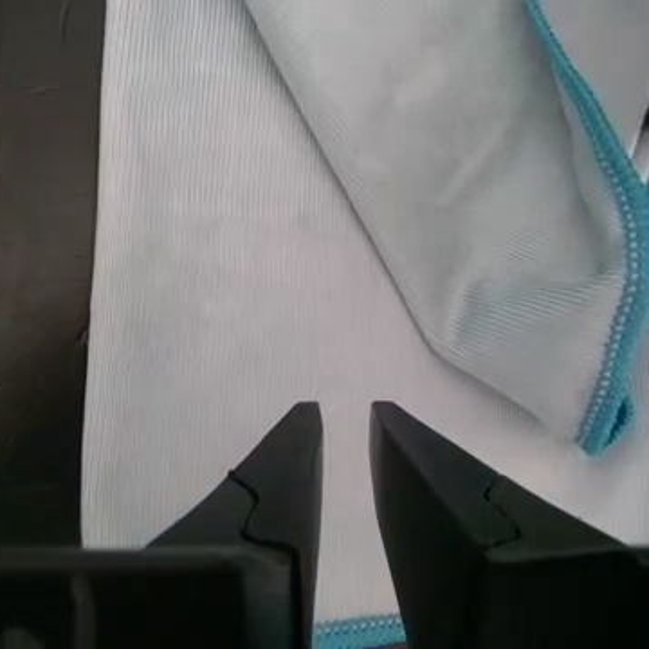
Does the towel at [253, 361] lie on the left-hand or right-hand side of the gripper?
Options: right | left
left

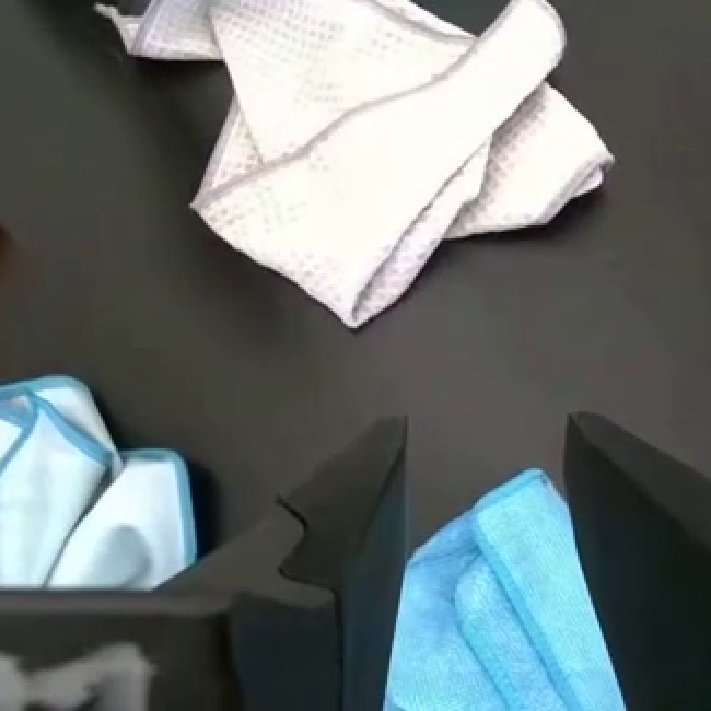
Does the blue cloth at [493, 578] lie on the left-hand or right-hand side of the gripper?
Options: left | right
right

